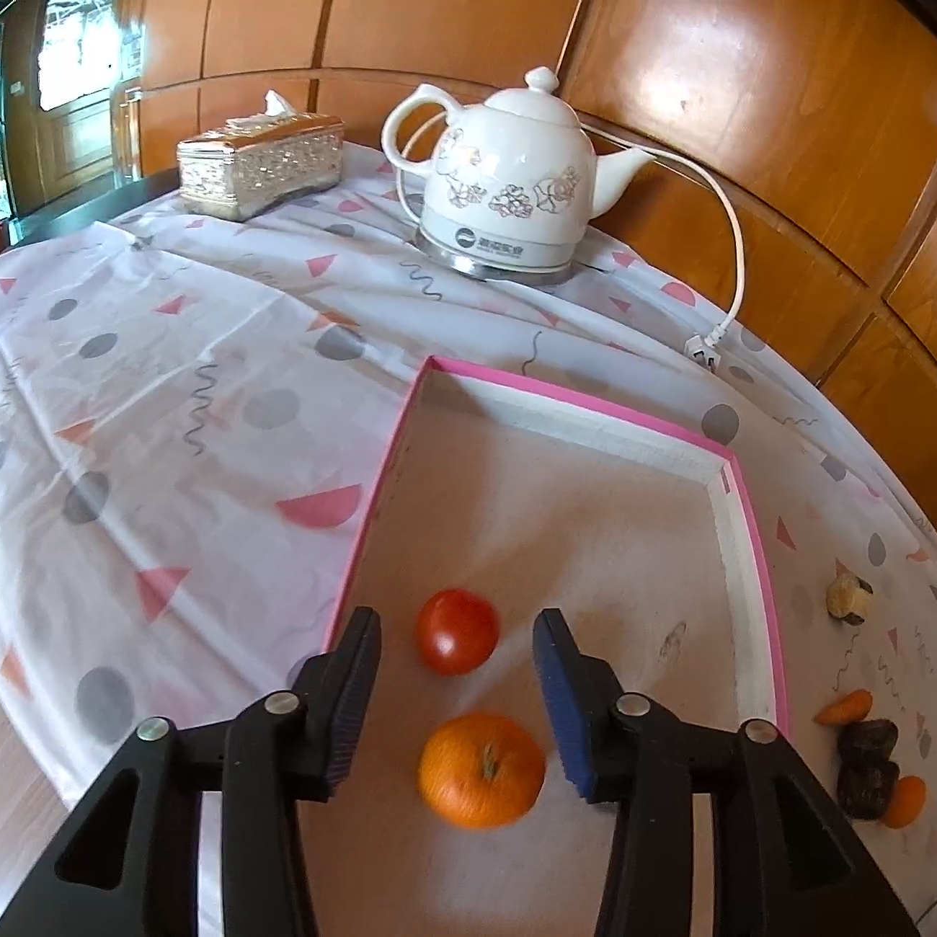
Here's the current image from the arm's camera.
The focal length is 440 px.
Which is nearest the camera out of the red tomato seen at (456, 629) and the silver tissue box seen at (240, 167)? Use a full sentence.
Between the red tomato seen at (456, 629) and the silver tissue box seen at (240, 167), the one that comes first in depth is the red tomato.

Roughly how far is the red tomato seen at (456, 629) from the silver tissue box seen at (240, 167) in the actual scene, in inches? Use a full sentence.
Taking depth into account, the red tomato seen at (456, 629) and the silver tissue box seen at (240, 167) are 18.3 in apart.

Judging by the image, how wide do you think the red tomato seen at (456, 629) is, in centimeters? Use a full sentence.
The breadth of the red tomato seen at (456, 629) is about 2.9 cm.

